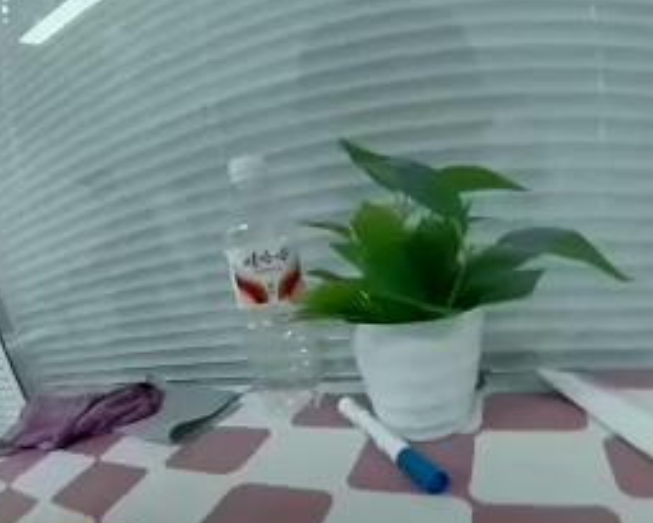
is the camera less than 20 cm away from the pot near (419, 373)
No.
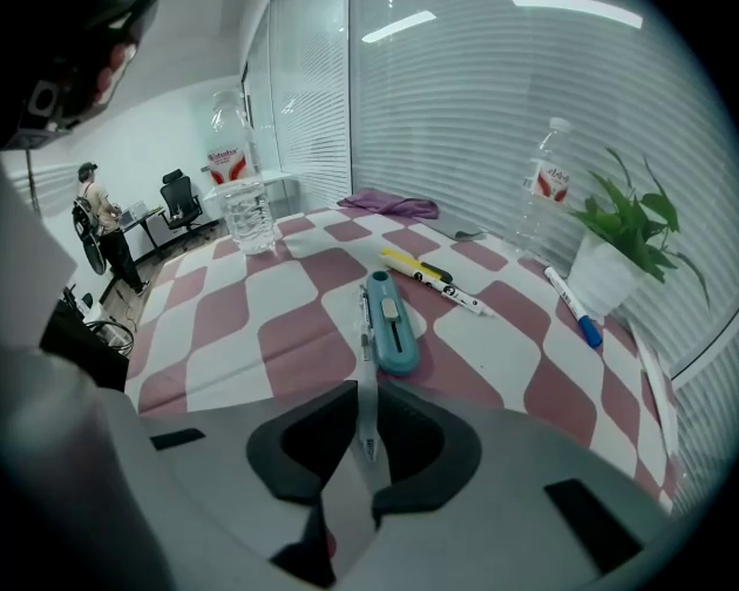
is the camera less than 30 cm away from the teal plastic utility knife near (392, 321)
Yes.
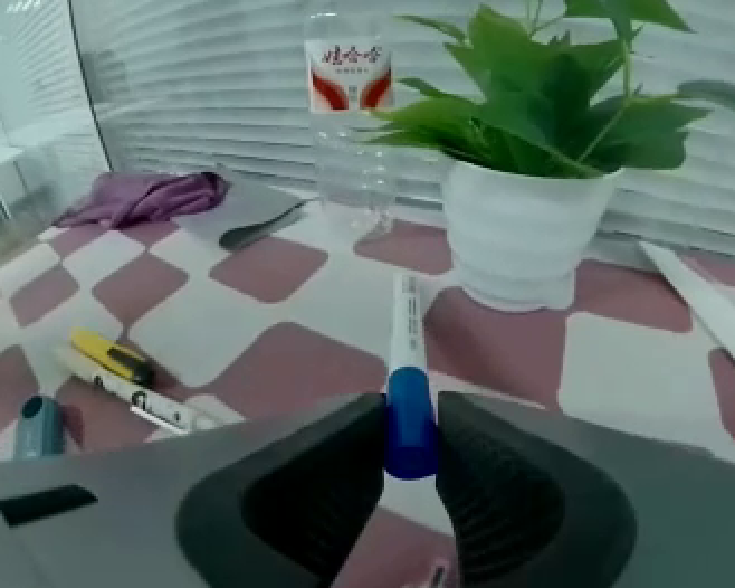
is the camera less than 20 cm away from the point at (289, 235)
No.
